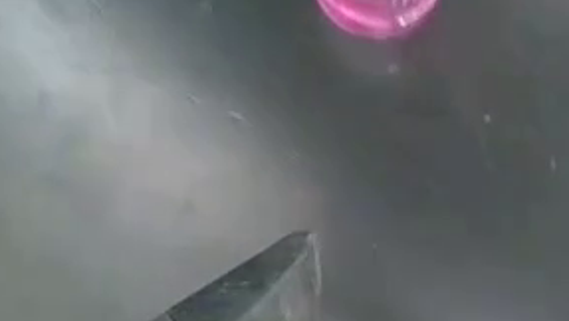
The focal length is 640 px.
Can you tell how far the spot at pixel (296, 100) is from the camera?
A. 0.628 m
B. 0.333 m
B. 0.333 m
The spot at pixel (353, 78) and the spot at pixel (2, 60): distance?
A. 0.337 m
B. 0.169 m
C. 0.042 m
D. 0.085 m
B. 0.169 m
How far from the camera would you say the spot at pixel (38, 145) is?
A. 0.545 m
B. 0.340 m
B. 0.340 m
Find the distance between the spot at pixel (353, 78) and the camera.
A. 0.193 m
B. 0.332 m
B. 0.332 m
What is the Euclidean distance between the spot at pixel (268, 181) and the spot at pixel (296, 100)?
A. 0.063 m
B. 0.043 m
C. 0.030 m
B. 0.043 m
